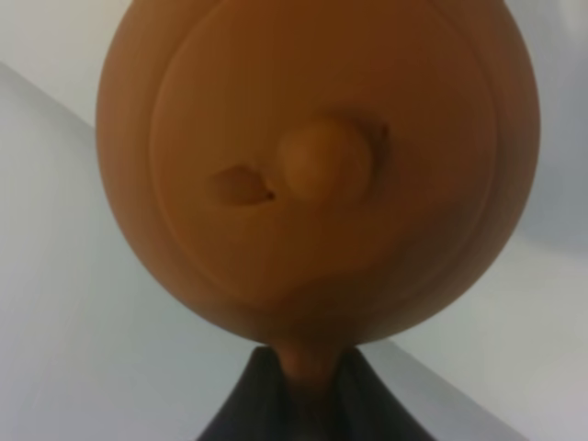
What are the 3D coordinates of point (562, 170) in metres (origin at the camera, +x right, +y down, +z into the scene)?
(0.088, -0.016, 0.184)

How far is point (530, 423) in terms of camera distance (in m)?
0.34

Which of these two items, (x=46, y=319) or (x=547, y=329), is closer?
(x=547, y=329)

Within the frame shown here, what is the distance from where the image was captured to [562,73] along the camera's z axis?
160mm

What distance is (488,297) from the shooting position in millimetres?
266

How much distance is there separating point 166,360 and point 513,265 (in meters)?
0.25

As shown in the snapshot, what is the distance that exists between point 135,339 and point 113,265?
0.188ft

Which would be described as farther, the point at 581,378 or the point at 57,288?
the point at 57,288

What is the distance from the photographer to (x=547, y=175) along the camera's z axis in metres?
0.19

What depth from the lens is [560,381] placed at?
0.28 m

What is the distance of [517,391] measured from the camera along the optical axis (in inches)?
12.57

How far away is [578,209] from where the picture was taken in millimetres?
193

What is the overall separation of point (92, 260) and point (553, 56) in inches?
13.65

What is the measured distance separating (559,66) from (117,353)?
1.115 ft

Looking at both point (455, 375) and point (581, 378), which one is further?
point (455, 375)

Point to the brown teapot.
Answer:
(317, 165)

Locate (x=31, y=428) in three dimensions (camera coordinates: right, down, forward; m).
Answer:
(-0.174, 0.140, 0.375)

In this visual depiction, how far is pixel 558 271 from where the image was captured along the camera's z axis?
8.76 inches
